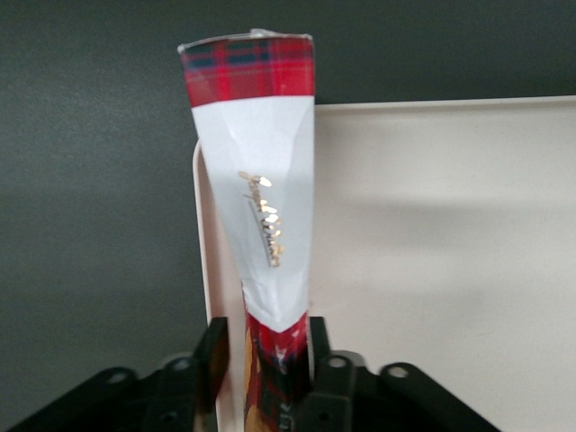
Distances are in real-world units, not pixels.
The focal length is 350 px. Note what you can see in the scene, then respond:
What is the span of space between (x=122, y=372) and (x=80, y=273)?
0.145 m

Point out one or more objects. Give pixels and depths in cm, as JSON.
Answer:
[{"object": "tray", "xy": [431, 270], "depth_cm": 24.2}, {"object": "red cookie box", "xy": [259, 207], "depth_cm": 10.5}]

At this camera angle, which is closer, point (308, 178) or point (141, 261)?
point (308, 178)

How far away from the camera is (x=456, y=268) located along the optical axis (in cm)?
24.3

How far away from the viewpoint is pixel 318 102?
0.220m

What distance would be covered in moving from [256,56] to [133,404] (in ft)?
0.360

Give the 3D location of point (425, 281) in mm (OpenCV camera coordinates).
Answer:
(94, 42, 243)

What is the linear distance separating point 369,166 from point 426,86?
62 mm

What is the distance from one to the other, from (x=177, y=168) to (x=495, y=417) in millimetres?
293

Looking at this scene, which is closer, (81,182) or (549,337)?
(81,182)

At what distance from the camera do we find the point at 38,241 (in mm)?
223

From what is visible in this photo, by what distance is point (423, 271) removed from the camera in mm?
242

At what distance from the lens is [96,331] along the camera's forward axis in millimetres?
234

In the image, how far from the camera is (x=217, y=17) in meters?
0.209

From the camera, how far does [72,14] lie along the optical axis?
204mm

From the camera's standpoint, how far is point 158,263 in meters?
0.230

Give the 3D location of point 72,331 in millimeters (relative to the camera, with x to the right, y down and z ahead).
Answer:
(-147, 75, 233)

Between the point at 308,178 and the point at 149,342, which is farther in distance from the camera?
the point at 149,342
